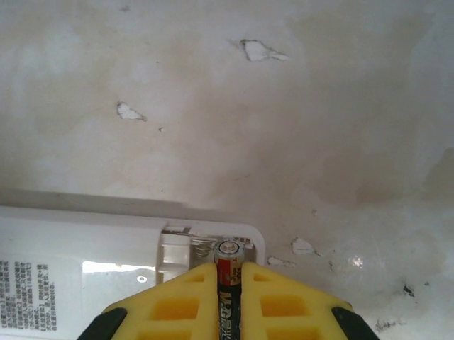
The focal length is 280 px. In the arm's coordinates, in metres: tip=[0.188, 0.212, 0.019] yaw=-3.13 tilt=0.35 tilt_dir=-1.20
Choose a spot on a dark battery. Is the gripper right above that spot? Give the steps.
Dark battery: at (228, 279)
Going straight down, the gripper lands at: (233, 260)
Gap right in the image ≈ 0.000 m
Gap up in the image ≈ 0.002 m
Image right, in the arm's axes = (cos(yaw), sin(yaw)) = (cos(-3.13), sin(-3.13)) = (-1.000, -0.012)
Image up, in the arm's axes = (-sin(yaw), cos(yaw)) = (0.012, -1.000)
Move = gap right × image right + gap up × image up = 0.000 × (-1.000, -0.012) + 0.002 × (0.012, -1.000) = (0.000, -0.002) m
Target = tip + move = (0.188, 0.212) + (0.000, -0.002) = (0.188, 0.210) m
Length of the move = √(0.000² + (-0.002)²) = 0.002 m
Lined up (within 0.02 m)? 0.002 < 0.02, so yes
